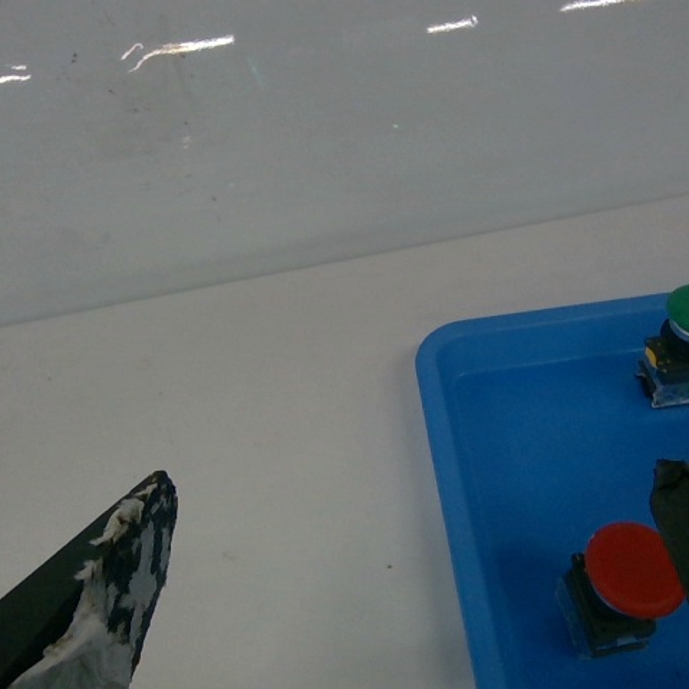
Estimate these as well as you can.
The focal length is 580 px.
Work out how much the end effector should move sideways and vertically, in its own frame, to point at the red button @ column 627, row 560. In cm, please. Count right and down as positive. +9.4, +11.3
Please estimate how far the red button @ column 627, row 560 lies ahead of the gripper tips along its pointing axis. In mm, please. 79
